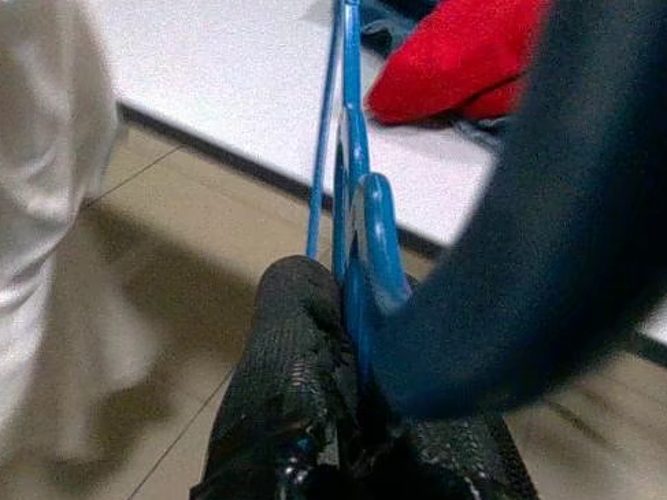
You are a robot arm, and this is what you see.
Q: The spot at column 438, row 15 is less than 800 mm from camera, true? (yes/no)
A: yes
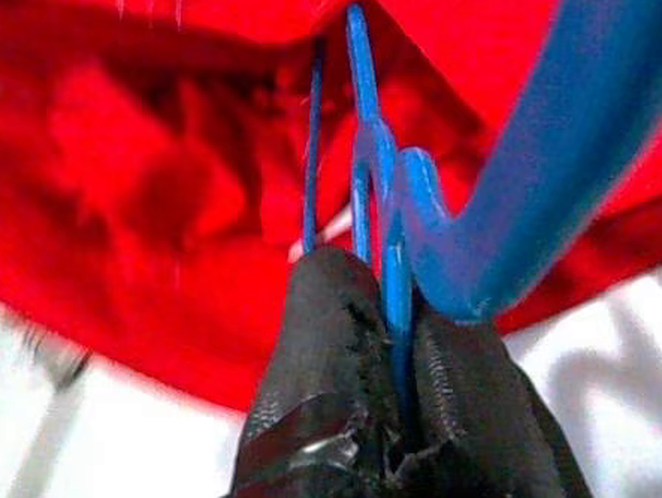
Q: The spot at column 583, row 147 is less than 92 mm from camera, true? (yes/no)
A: yes
